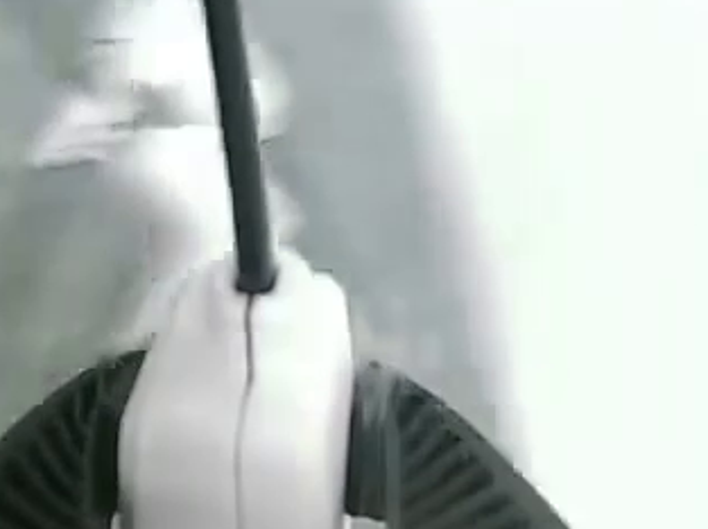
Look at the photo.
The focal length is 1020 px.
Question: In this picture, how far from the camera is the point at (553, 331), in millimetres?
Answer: I'd say 473 mm.

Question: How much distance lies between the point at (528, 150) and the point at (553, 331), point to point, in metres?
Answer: Close to 0.088 m.

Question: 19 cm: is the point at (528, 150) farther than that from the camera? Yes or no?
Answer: Yes.

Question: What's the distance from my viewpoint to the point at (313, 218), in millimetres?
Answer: Approximately 391 mm.

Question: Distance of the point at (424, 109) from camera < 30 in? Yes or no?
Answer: Yes.

